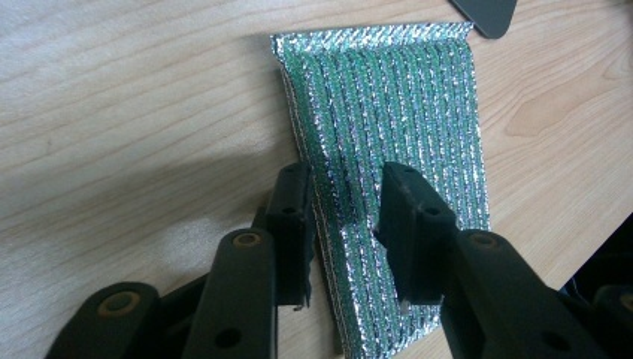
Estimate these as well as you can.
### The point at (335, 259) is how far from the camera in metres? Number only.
0.123

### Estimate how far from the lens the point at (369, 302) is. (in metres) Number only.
0.127

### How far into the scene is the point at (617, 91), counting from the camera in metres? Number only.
0.250

